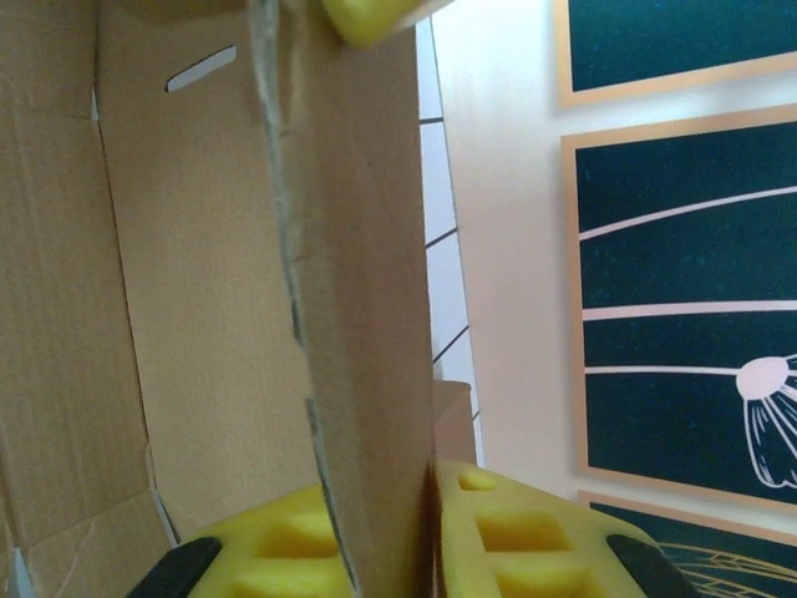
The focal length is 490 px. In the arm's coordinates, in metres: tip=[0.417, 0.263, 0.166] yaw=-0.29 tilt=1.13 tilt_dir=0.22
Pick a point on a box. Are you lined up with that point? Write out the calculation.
Box: pixel (361, 312)
Where the gripper would land if it went straight down: (30, 413)
Offset right in the image ≈ -0.033 m, ignoring height (the point only appears right of the landing spot because of the viewpoint)
Offset up in the image ≈ 0.034 m
Image right, in the arm's axes = (cos(yaw), sin(yaw)) = (cos(-0.29), sin(-0.29)) = (0.958, -0.286)
Image up, in the arm's axes = (-sin(yaw), cos(yaw)) = (0.286, 0.958)
Move = offset right * image right + offset up * image up = -0.033 * (0.958, -0.286) + 0.034 * (0.286, 0.958) = (-0.022, 0.042) m
Target = tip + move = (0.417, 0.263) + (-0.022, 0.042) = (0.395, 0.305) m
Distance to move = sqrt((-0.022)^2 + 0.042^2) = 0.047 m
Lined up (within 0.02 m)? 0.047 >= 0.02, so no
